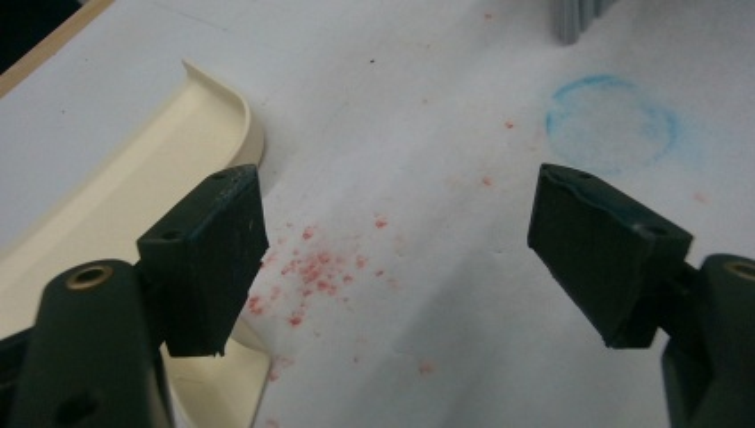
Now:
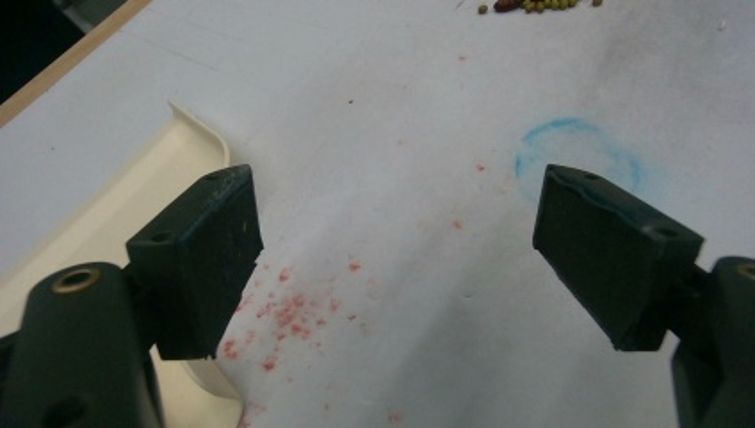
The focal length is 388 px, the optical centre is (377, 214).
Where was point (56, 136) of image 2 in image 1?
[66, 99]
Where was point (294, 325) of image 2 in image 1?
[320, 281]
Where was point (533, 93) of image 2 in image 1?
[563, 50]
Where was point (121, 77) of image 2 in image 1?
[131, 40]
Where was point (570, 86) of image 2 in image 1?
[603, 43]
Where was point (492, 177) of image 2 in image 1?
[521, 134]
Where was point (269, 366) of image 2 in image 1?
[296, 321]
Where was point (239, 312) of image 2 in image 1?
[263, 270]
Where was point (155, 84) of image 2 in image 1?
[167, 46]
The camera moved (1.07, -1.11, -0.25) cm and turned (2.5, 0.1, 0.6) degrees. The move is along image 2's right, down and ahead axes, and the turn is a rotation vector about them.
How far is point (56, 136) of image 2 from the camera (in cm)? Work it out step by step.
Match in image 1: (66, 99)
Lens distortion: small
Without the rotation = (66, 99) rotated by (-2.5, -0.1, -0.6) degrees = (67, 120)
Shift in y = 120 - 136 = -16 px
Pixels from centre = 120 - 214 = -94 px
Depth = (focal length * move down - pixels from centre * move ahead) / shift = (388 * (-1.11) - (-94) * (-0.25)) / (-16) = (-430.68 - 23.5) / (-16) = -454.18 / (-16) = 28.4 cm
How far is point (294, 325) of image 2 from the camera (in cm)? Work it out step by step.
Match in image 1: (320, 281)
Lens distortion: small
Without the rotation = (320, 281) rotated by (-2.5, -0.1, -0.6) degrees = (320, 299)
Shift in x = 320 - 294 = 26 px
Pixels from centre = 320 - 377 = -57 px
Depth = (focal length * move right - pixels from centre * move ahead) / shift = (388 * 1.07 - (-57) * (-0.25)) / 26 = (415.16 - 14.25) / 26 = 400.91 / 26 = 15.4 cm
